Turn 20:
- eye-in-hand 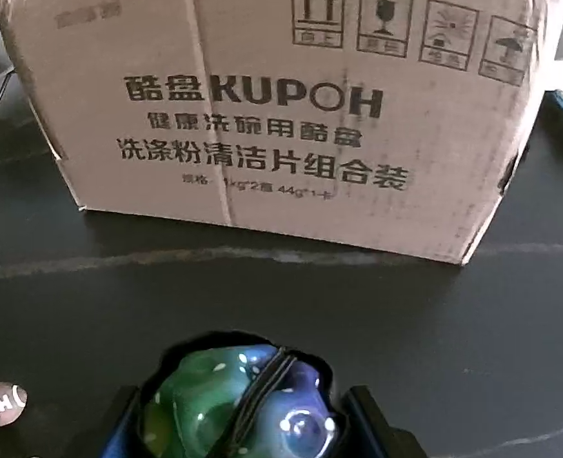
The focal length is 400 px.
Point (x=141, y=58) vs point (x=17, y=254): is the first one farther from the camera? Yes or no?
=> No.
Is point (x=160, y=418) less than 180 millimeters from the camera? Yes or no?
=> Yes.
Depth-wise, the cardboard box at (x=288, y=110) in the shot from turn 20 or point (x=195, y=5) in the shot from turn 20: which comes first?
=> point (x=195, y=5) in the shot from turn 20
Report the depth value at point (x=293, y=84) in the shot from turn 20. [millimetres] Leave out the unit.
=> 141
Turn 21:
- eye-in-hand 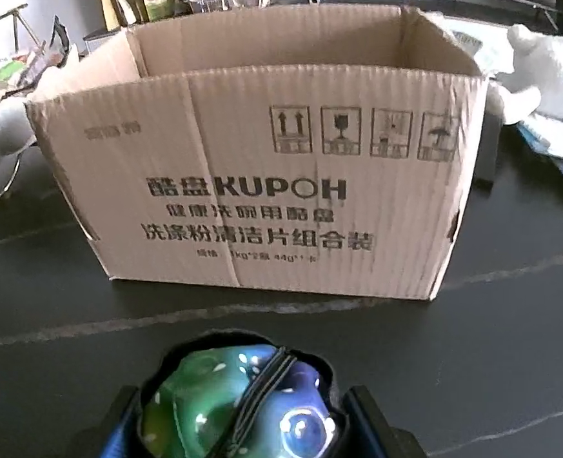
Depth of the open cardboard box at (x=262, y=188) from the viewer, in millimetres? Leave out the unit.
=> 196
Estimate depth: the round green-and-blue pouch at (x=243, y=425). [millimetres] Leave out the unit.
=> 80
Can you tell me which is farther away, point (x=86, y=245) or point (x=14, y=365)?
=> point (x=86, y=245)
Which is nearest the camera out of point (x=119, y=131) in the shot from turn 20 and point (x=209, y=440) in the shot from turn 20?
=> point (x=209, y=440) in the shot from turn 20
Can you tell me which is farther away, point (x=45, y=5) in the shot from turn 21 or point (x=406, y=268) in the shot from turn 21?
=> point (x=45, y=5) in the shot from turn 21
